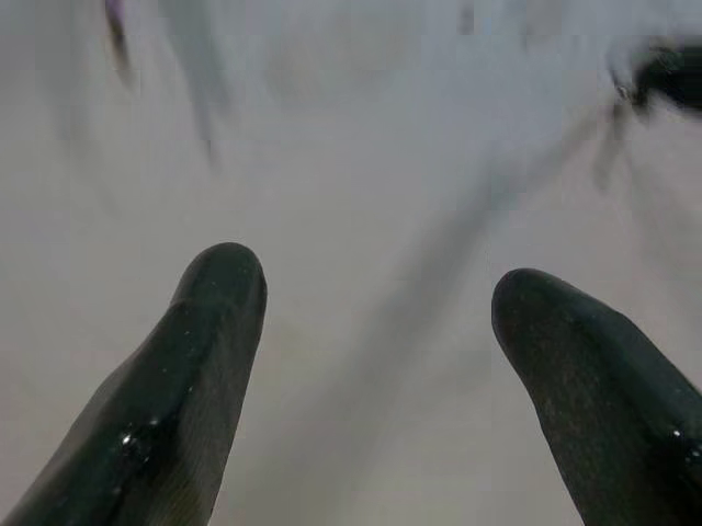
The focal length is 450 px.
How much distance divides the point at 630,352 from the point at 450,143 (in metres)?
0.218

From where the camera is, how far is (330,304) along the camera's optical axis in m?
0.316

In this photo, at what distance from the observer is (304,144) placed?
0.258 metres

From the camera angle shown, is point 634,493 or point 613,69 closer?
point 634,493

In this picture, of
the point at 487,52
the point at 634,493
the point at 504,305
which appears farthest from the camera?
the point at 487,52

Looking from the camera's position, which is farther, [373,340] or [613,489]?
[373,340]

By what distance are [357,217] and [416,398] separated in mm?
173

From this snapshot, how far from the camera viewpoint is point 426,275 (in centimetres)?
31.3

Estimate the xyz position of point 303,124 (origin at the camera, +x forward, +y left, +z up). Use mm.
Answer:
(252, 29, 78)

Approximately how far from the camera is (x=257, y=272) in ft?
0.321

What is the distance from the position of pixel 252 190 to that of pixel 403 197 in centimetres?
9.3

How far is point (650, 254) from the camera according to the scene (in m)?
0.324

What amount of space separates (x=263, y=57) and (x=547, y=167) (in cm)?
18.2

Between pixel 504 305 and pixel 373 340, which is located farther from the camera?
pixel 373 340

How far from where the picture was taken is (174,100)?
0.776ft

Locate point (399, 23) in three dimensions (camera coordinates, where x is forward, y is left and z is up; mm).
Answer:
(231, -23, 125)

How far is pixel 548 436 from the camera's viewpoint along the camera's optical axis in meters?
0.083

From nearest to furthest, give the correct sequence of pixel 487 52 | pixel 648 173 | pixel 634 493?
pixel 634 493
pixel 487 52
pixel 648 173

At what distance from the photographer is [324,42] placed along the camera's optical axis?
0.232 metres

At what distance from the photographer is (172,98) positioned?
23.6 centimetres

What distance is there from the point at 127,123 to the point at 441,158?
178 millimetres

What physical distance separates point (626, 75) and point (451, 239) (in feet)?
0.453

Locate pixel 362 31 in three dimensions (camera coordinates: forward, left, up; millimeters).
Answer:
(231, -4, 121)
